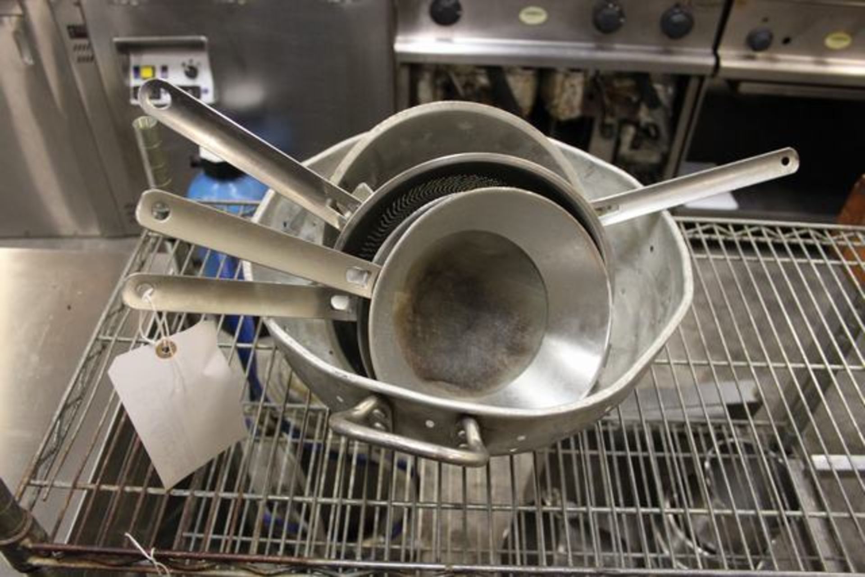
teleop here, will the paper tag located at (x=181, y=401) fit between the pads at 0.2 m open? (Y/N) Y.
